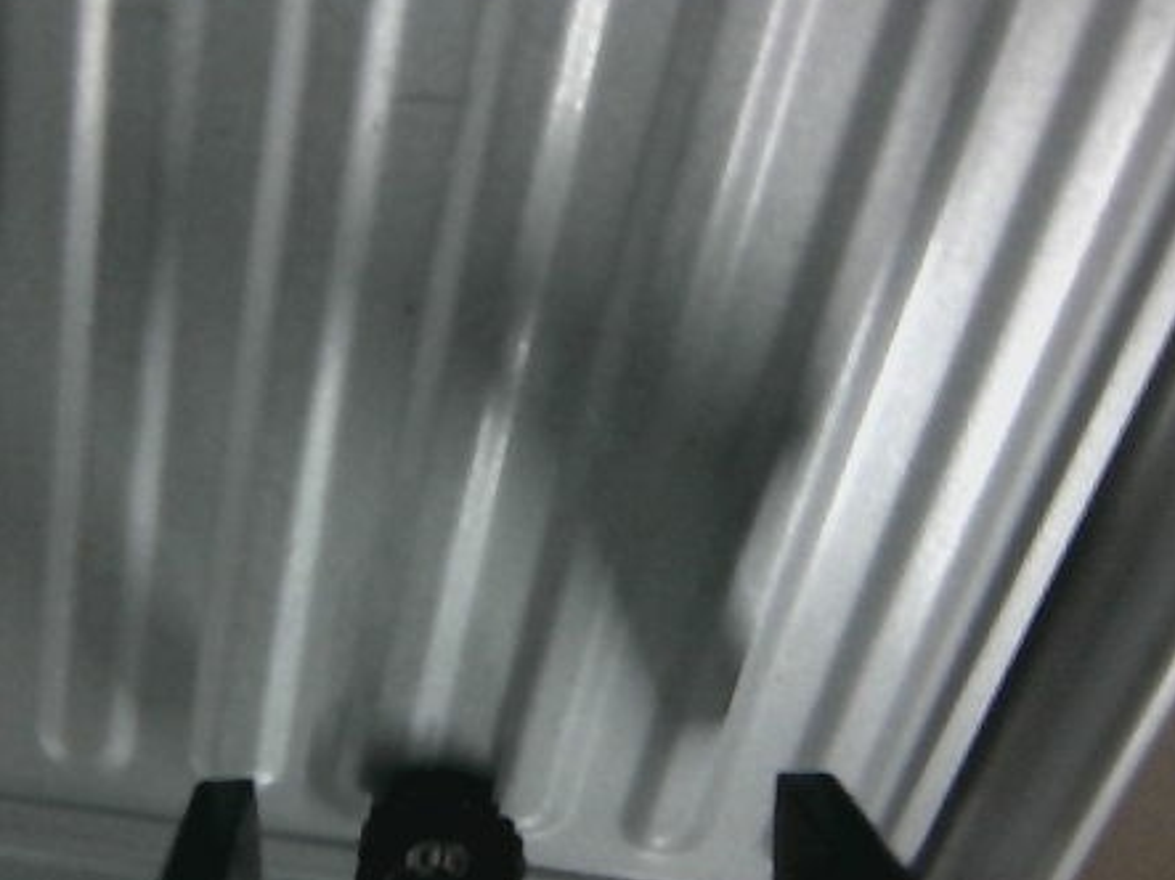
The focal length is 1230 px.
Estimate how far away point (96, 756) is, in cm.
17.0
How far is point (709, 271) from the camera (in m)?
0.14
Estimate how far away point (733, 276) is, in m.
0.14
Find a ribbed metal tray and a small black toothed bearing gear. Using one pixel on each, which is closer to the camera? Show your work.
Ribbed metal tray: pixel (295, 271), depth ≈ 13.9 cm
Small black toothed bearing gear: pixel (436, 846), depth ≈ 16.1 cm
Compare the depths: 13.9 < 16.1
Closer to the camera: ribbed metal tray
